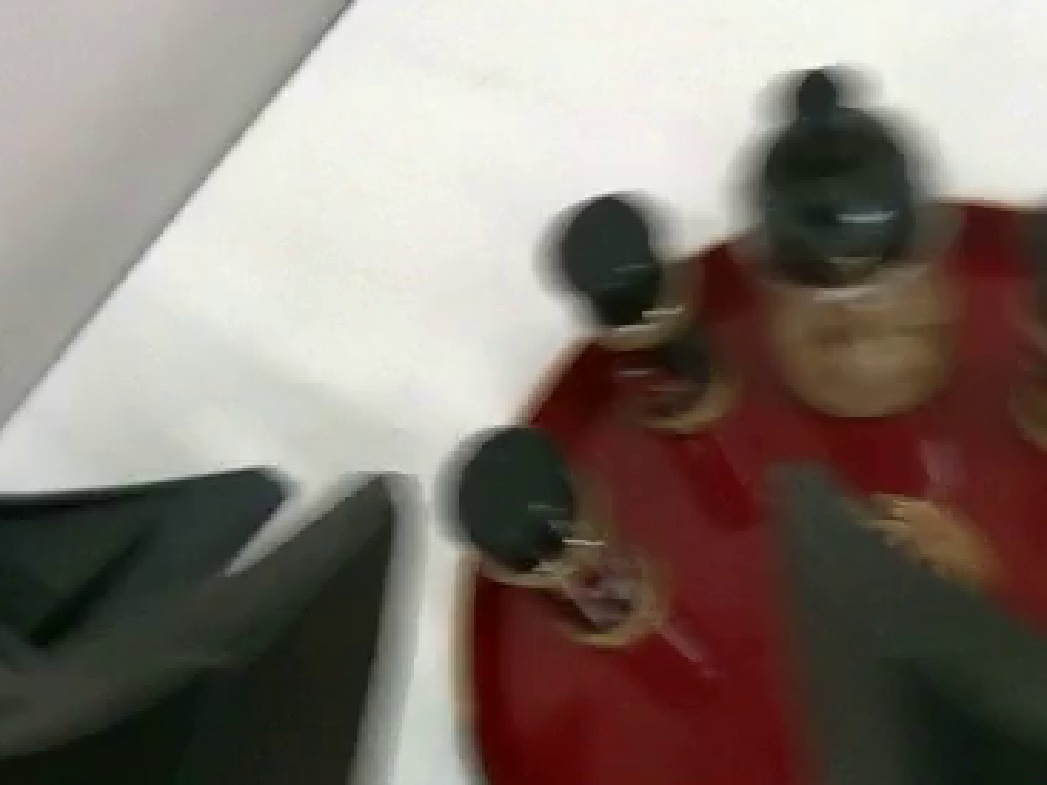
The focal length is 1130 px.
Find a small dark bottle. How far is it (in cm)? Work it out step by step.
Pixel: (634, 292)
Endpoints: (596, 342), (693, 287)
Size in pixels = √((693 − 596)² + (342 − 287)²) = 112 px
Actual size ≈ 3.9 cm
Distance = focal length × actual size / size in pixels = 1130 × 3.9 / 112 = 39.3 cm
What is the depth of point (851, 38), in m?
0.523
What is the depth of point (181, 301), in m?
0.570
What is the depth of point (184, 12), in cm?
66.3
